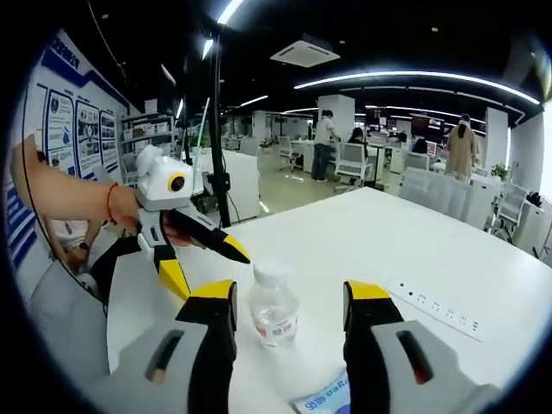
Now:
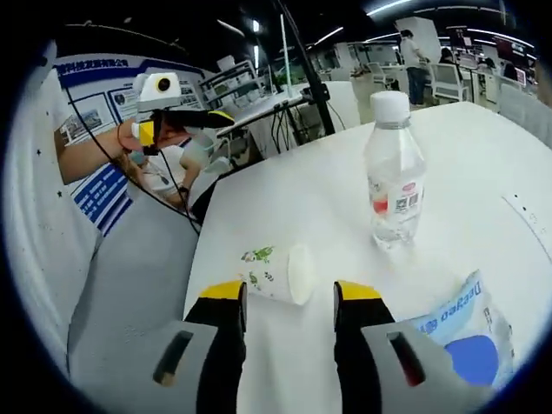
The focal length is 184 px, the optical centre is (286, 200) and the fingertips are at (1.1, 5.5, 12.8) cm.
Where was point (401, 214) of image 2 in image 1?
[277, 336]
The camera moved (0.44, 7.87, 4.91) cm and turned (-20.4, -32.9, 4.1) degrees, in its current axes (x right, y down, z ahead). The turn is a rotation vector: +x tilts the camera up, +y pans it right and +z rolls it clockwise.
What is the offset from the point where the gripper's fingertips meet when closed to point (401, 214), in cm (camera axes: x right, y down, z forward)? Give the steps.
In image 1: (277, 336)
Lens distortion: too large to triangulate
Estimated depth: about 14.4 cm
Right of the camera: about 10.5 cm
Down from the camera: about 1.3 cm
Offset = (right, down, depth) - fingertips = (10.5, 1.3, 14.4) - (1.1, 5.5, 12.8) = (9.4, -4.2, 1.6) cm
Would the fingertips close on that exact spot? no
